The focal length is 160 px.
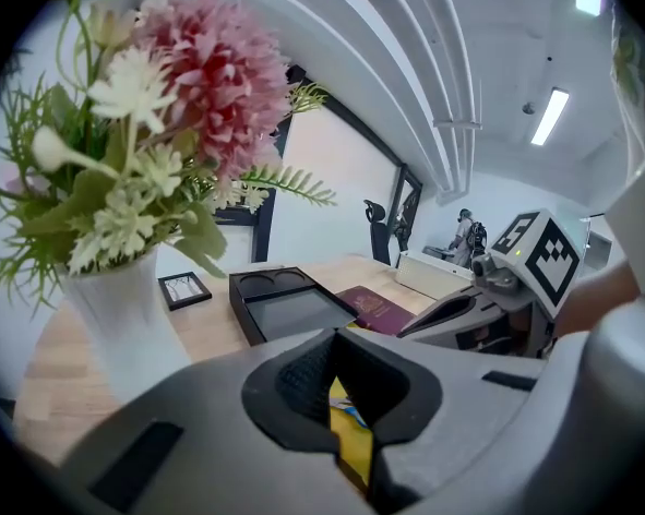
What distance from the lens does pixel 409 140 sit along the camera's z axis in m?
1.304

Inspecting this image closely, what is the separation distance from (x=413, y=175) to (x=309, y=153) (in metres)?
1.916

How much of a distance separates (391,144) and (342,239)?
115.8 centimetres

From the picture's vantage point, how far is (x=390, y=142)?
54.84 inches

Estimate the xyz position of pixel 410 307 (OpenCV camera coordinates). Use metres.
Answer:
(0.328, 0.190, 0.558)

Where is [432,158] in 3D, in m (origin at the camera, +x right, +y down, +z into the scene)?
(1.446, -1.302, 1.696)

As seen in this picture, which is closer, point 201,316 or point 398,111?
point 201,316

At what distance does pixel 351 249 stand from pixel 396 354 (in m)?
1.598

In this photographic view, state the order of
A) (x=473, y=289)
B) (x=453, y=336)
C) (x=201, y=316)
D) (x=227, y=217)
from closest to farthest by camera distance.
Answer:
(x=453, y=336) → (x=473, y=289) → (x=201, y=316) → (x=227, y=217)

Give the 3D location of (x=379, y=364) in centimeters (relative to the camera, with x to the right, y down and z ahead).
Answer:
(2.4, 4.8, 6.4)

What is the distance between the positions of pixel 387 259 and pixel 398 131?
1.204m

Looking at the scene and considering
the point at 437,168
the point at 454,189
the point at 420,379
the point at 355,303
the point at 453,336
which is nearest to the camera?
the point at 420,379

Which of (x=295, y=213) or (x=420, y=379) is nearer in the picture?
(x=420, y=379)

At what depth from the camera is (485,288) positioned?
12.6cm

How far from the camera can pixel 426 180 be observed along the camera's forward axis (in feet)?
7.410

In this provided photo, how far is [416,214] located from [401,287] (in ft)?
8.412

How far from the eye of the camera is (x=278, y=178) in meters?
0.096

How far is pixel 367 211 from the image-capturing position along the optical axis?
124.2cm

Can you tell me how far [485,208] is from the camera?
7.784 ft

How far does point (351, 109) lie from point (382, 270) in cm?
122.2

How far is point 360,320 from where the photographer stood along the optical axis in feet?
1.235

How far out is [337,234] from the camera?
4.640 ft

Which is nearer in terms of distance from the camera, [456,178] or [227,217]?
[227,217]
